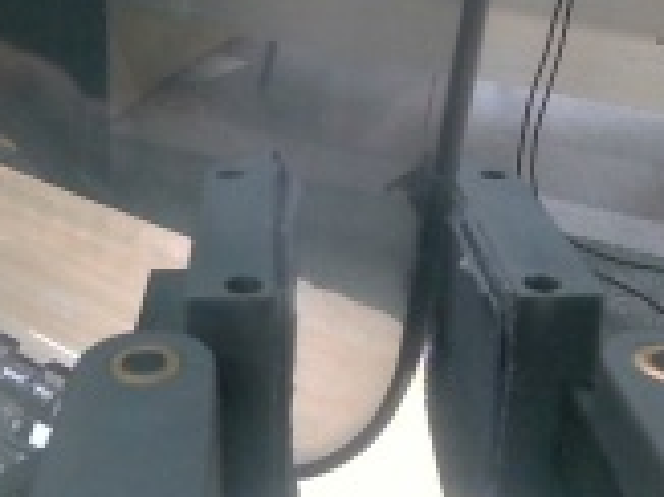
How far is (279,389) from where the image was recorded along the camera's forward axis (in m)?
0.08

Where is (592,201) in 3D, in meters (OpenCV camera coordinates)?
(0.439, -0.082, 1.529)

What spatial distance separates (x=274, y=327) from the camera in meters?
0.08

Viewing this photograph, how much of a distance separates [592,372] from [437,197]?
0.089ft

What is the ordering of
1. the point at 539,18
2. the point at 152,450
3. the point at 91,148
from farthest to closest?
the point at 539,18
the point at 91,148
the point at 152,450

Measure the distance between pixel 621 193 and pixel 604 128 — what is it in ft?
0.44

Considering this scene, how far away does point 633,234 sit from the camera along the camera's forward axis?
4.776 feet

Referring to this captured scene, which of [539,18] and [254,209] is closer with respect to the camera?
[254,209]

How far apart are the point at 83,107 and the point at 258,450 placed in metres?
0.09

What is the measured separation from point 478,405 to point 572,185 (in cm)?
153.1

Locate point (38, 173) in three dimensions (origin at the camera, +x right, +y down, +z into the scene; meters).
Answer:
(-0.055, -0.014, 0.161)

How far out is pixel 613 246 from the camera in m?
1.43

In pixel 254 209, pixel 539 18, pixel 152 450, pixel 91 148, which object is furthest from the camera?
pixel 539 18

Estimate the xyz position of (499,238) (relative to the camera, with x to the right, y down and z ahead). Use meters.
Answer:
(0.016, -0.001, 0.085)

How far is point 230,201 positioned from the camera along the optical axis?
0.297 ft

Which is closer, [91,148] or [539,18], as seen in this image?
[91,148]

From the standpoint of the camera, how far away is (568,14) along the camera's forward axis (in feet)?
4.08

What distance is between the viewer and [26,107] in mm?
160

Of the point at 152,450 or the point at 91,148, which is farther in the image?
the point at 91,148

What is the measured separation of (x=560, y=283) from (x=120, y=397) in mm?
38

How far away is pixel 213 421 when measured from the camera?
0.214 ft

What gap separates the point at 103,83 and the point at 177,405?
0.09 m

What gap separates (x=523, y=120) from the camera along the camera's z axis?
5.252ft
